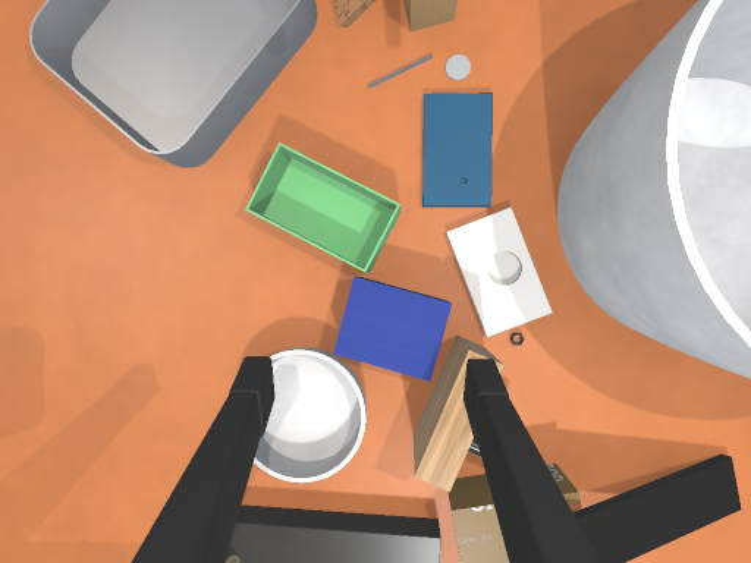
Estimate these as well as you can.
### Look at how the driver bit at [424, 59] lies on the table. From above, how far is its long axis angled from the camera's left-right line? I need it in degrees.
24

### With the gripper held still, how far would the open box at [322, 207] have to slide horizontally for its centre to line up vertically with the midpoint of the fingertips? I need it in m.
0.101

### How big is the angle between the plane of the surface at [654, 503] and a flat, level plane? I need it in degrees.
22

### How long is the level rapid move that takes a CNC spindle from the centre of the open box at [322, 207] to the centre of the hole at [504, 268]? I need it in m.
0.149

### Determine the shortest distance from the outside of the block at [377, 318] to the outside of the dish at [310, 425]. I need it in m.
0.007

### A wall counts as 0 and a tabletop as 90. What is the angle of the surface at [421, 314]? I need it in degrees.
90

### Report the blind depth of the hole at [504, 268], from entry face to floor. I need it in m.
0.007

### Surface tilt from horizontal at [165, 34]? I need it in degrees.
0

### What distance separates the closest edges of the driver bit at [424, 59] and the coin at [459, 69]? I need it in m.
0.012

